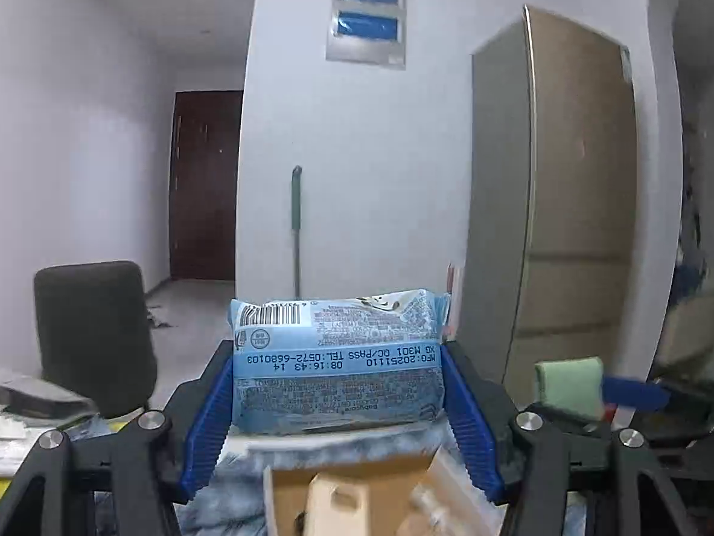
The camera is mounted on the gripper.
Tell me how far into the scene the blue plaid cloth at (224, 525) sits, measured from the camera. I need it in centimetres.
Around 32.8 cm.
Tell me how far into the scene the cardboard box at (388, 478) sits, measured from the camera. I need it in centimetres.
Around 44.2 cm.
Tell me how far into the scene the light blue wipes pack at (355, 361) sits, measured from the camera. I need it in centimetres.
Around 10.4 cm.
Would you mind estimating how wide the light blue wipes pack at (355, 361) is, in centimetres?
About 3.9 cm.
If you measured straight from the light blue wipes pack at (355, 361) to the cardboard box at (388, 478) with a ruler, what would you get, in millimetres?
Best guess: 446 mm.
